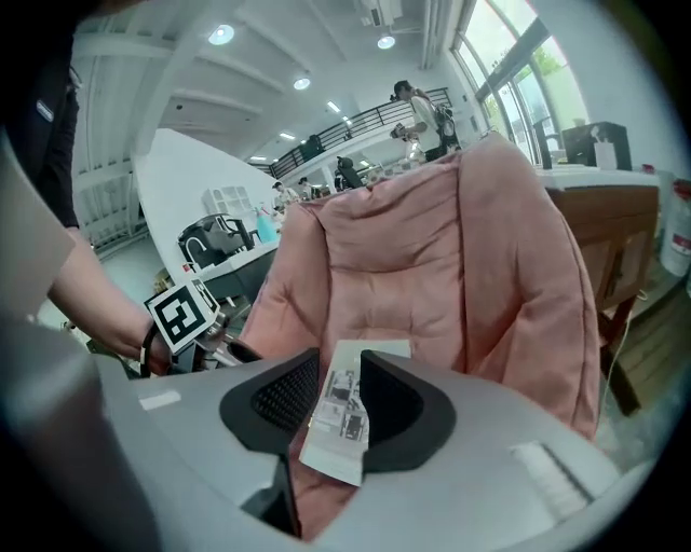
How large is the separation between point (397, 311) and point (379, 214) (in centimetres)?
22.9

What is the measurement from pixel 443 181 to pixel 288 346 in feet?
1.73

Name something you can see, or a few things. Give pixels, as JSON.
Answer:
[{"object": "book", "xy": [348, 404]}]

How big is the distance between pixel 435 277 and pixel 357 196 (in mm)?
264

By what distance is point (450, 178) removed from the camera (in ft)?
0.93

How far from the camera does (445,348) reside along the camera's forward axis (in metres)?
0.27

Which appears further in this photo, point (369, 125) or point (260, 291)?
point (369, 125)

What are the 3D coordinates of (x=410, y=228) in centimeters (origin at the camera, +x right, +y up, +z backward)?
(14.9, 9.7, -33.5)

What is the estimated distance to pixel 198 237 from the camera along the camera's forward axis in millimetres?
1528

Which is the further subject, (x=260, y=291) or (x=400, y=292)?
(x=260, y=291)

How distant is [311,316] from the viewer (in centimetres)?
43.9

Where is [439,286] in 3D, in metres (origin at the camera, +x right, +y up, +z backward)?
(0.200, -0.029, -0.305)

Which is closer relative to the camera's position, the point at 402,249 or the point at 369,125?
the point at 402,249

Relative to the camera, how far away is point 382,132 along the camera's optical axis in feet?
14.70

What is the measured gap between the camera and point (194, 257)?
139.6cm

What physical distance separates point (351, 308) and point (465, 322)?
265mm

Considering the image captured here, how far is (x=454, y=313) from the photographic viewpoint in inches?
10.83

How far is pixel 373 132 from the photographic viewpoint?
4540 millimetres
